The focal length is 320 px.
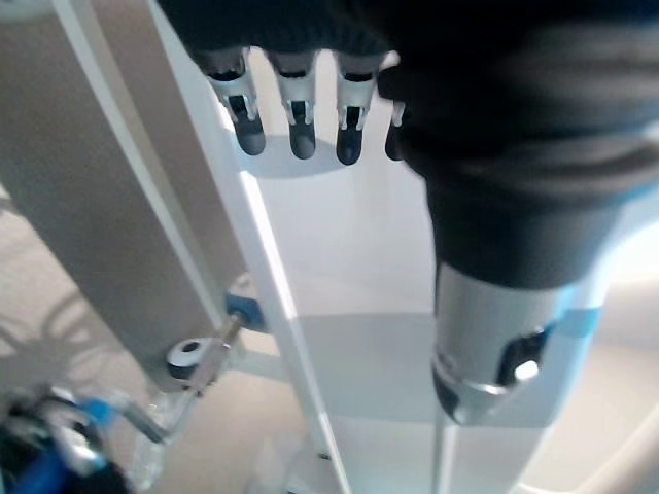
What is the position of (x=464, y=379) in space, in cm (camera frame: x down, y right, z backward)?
(3.0, 3.3, -8.4)

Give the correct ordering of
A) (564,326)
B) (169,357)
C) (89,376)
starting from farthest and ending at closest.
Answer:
(169,357) > (89,376) > (564,326)

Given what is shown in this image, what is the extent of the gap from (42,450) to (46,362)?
46.9 cm

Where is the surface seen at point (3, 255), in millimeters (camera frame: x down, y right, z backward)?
(-11, -484, -463)

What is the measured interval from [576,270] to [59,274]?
69.1cm

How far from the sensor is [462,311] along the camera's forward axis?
73 mm

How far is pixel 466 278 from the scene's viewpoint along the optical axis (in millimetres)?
68

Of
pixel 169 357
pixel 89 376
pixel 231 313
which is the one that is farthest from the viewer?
pixel 169 357

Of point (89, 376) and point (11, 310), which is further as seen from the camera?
point (89, 376)

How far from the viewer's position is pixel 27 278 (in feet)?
1.619

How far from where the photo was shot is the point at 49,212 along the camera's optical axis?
50.9cm

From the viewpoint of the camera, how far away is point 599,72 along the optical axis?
4.3 centimetres

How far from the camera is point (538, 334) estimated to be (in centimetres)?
7.0

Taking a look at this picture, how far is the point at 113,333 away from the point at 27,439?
0.529 metres

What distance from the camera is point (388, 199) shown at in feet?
0.676

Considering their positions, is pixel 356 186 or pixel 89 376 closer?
pixel 356 186

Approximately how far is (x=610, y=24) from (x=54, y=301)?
0.710m

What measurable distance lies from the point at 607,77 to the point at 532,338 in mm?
50

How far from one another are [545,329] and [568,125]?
43 mm

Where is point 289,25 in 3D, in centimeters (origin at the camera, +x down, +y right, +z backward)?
(-5.1, -1.0, -7.0)

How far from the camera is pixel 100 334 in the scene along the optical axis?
0.616 m

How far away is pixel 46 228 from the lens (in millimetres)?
509

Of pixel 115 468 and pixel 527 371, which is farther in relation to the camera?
pixel 115 468
